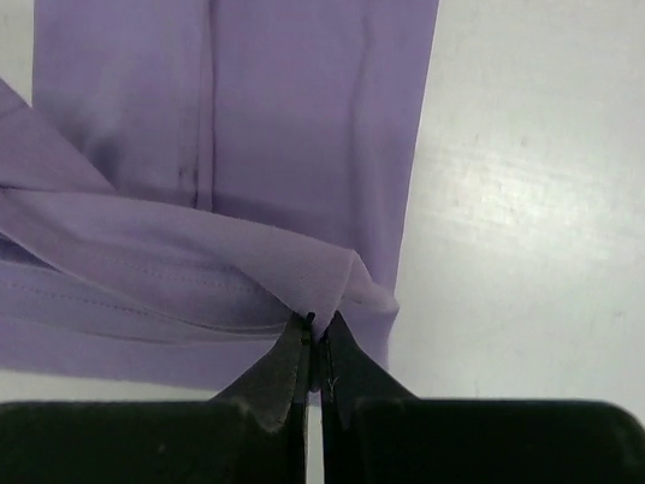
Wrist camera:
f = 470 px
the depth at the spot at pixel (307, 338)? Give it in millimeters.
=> 116
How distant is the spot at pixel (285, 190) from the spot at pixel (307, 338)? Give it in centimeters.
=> 14.6
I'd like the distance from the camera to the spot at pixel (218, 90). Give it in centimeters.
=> 25.2
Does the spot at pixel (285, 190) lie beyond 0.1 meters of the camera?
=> Yes.
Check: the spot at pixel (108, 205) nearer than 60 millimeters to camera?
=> No.
